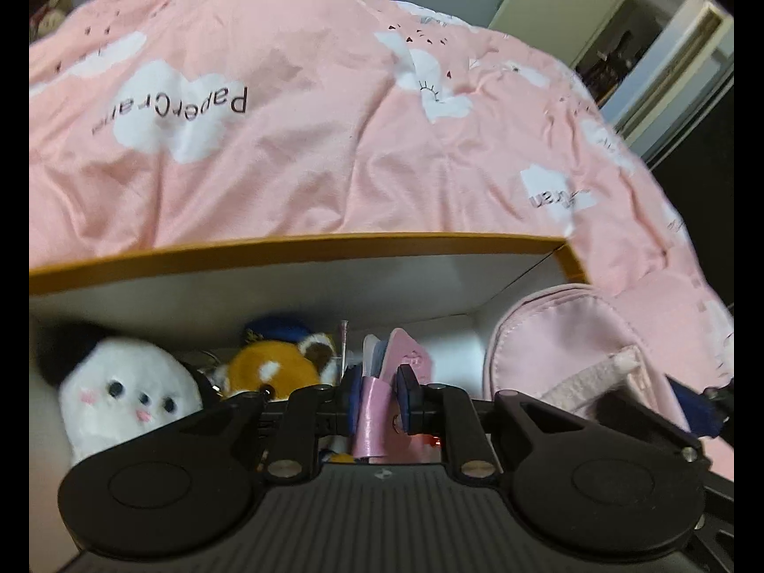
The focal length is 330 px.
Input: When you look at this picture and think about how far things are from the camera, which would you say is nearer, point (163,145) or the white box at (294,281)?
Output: the white box at (294,281)
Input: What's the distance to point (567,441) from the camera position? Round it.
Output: roughly 0.06m
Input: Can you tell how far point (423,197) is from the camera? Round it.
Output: roughly 0.27m
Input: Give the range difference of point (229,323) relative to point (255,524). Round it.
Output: roughly 0.10m
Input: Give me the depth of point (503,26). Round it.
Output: roughly 1.25m
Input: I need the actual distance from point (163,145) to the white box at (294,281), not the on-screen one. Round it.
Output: roughly 0.19m
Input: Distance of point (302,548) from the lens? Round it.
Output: roughly 0.04m
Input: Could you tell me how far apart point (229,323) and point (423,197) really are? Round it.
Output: roughly 0.19m
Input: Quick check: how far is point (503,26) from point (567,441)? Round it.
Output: roughly 2.02m
